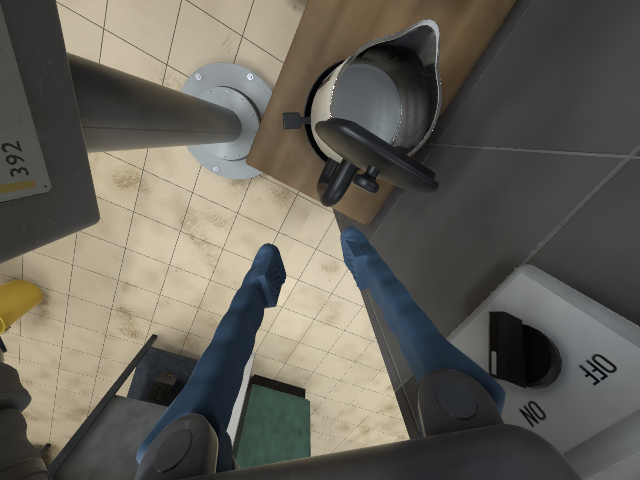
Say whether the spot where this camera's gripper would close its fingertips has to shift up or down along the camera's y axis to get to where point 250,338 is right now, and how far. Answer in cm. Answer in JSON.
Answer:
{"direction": "down", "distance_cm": 3.8}

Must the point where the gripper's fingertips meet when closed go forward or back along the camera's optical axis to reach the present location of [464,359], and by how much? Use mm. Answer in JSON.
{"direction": "back", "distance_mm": 106}

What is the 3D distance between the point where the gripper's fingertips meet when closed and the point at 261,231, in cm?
135.8

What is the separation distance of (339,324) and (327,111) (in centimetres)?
179.2

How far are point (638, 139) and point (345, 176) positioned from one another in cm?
22.8

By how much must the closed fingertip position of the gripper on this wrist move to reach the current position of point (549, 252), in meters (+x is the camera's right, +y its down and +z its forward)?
(0.191, -0.001, 0.008)

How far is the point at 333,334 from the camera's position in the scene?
1.883m

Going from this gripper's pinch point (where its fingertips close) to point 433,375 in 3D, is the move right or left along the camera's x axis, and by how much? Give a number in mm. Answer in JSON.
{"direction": "right", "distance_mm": 38}

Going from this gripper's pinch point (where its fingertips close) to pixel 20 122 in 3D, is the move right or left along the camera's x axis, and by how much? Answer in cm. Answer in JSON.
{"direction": "left", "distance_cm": 30.1}

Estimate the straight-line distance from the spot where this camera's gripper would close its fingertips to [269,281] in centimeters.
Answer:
4.5

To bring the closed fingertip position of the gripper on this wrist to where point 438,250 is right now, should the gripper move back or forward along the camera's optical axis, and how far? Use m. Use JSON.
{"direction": "forward", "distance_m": 0.121}

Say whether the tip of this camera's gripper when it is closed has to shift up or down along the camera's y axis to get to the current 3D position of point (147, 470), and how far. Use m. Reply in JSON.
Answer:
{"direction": "down", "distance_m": 0.047}

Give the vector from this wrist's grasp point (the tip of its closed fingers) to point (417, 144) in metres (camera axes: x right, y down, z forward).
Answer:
(0.120, -0.123, 0.090)

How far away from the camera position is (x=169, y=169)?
1299 mm

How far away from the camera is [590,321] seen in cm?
11.6

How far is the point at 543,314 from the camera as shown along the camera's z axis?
0.134m

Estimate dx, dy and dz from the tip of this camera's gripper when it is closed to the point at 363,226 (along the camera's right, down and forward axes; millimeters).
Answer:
(112, -45, 383)

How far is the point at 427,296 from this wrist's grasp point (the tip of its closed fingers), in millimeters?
183

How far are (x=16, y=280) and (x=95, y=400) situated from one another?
4.299 feet

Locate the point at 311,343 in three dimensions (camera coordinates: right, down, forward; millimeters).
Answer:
(-71, 865, 1913)
